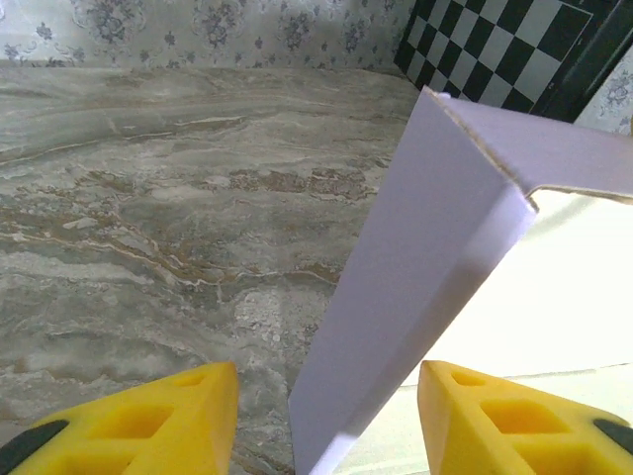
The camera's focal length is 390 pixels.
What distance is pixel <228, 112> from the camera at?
around 36.2 centimetres
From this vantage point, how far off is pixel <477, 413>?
around 6.5 centimetres
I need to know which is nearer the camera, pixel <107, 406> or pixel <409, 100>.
pixel <107, 406>
